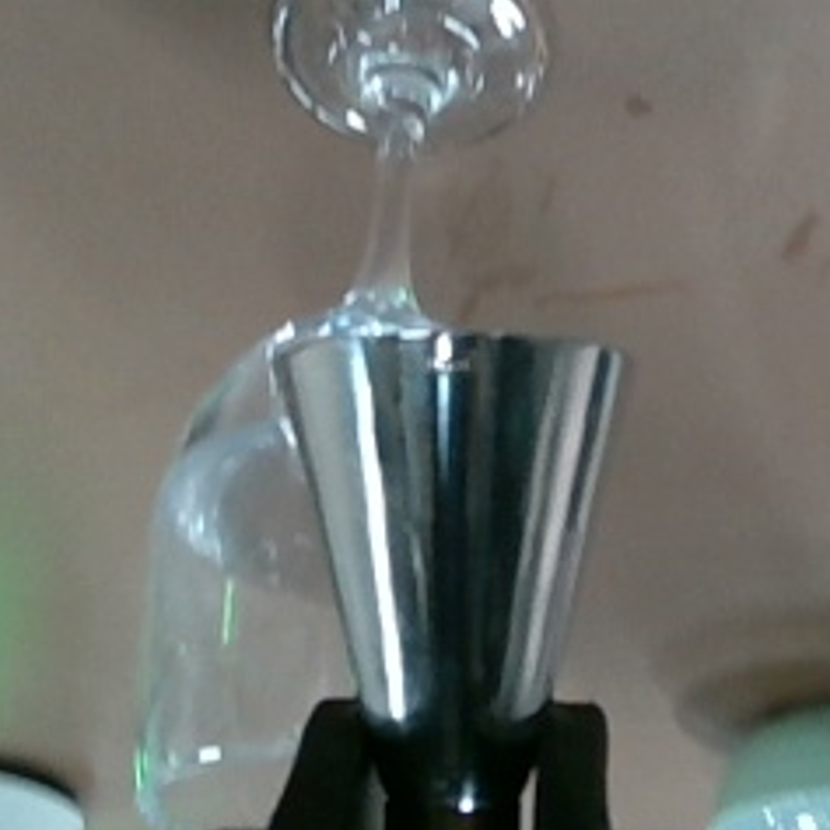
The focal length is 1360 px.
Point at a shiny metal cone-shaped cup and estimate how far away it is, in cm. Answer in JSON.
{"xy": [453, 446], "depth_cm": 13.9}
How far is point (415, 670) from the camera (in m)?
0.146
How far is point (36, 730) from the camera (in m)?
0.738
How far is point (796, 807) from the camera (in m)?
0.648
